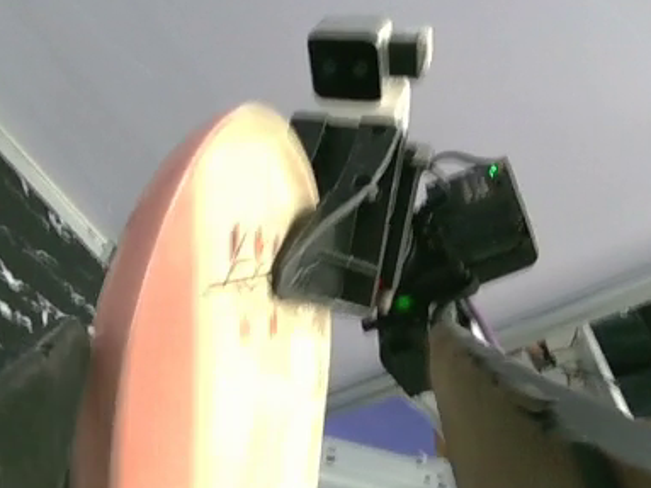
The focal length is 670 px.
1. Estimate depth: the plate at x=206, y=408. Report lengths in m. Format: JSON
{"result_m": 0.202}
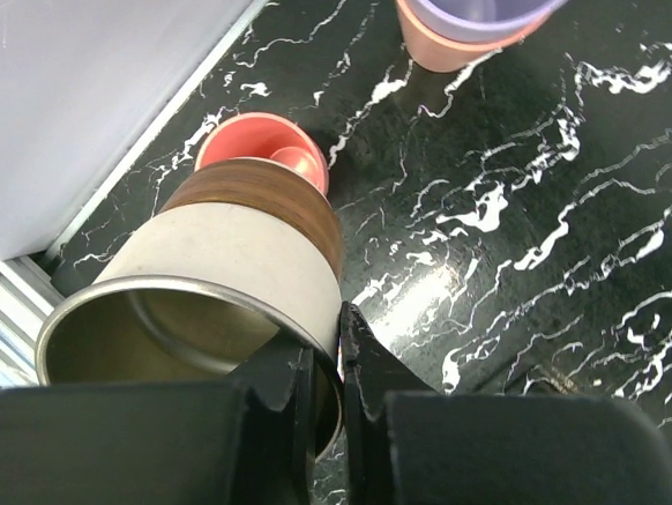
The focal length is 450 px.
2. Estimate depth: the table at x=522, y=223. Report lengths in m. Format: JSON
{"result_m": 0.355}
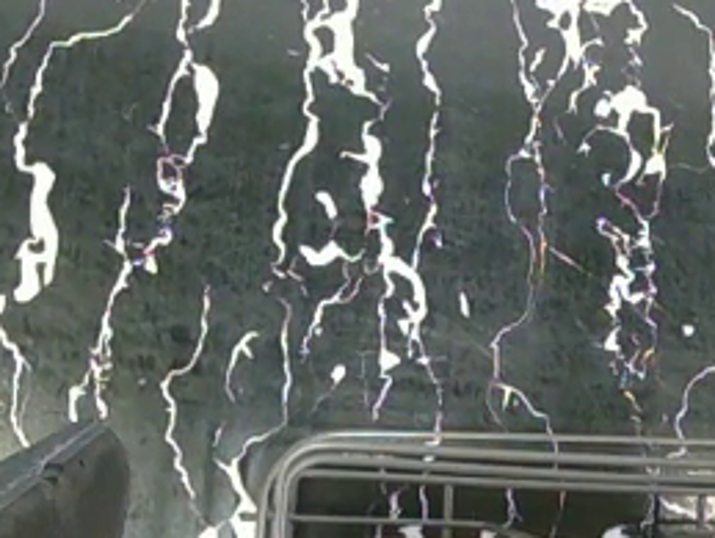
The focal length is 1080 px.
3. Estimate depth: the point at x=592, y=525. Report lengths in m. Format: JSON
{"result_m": 0.440}
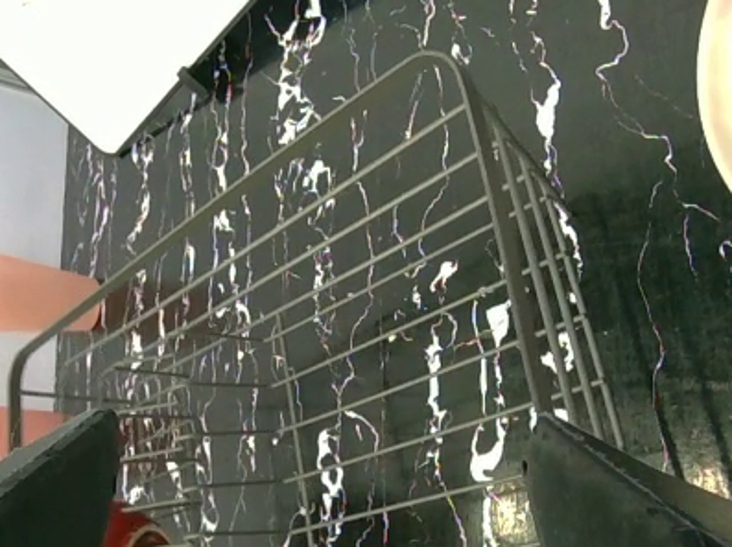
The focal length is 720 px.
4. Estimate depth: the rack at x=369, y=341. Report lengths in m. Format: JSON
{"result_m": 0.453}
